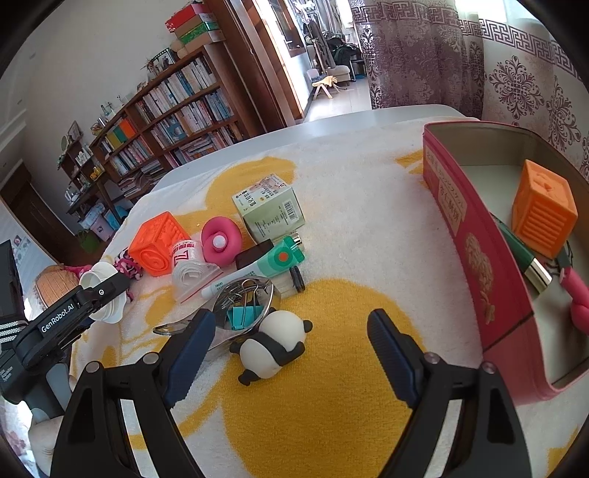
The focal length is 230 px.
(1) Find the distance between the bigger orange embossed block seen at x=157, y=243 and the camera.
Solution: 21.4 cm.
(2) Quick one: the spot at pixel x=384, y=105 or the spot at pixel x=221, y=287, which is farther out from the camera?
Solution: The spot at pixel x=384, y=105.
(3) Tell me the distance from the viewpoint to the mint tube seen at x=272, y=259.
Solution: 17.9 cm.
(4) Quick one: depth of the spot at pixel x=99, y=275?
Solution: 16.1 cm.
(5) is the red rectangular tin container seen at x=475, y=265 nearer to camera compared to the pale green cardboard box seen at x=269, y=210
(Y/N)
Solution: Y.
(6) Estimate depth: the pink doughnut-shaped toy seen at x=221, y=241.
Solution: 19.0 cm.
